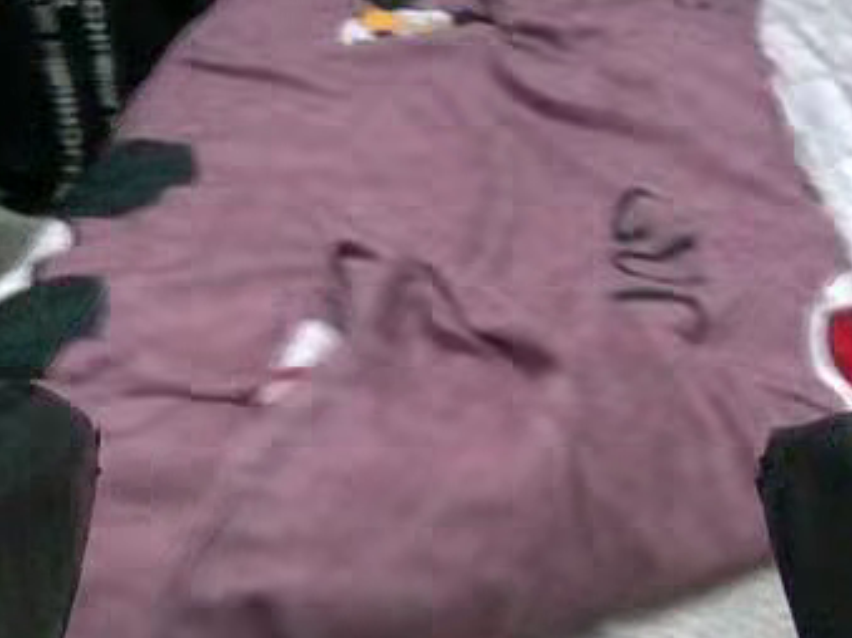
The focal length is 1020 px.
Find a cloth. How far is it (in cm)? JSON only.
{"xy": [438, 380], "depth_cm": 35.0}
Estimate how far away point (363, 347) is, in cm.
36.4
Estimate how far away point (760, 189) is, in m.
0.52
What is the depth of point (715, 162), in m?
0.54
